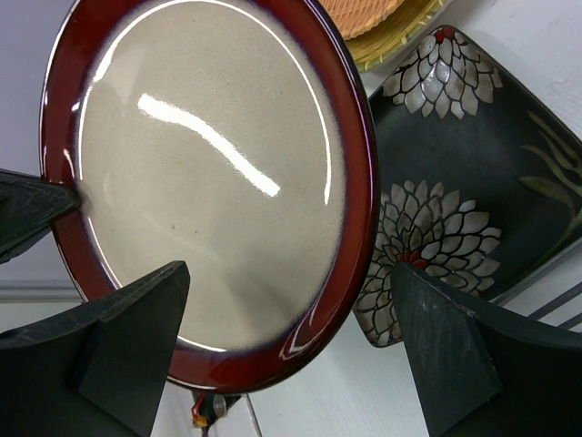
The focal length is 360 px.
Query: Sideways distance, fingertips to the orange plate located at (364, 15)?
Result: About 0.067 m right, I think.
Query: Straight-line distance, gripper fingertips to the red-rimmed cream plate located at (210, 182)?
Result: It measures 0.057 m.
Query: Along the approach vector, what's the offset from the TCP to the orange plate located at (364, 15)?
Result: The orange plate located at (364, 15) is 0.268 m ahead.
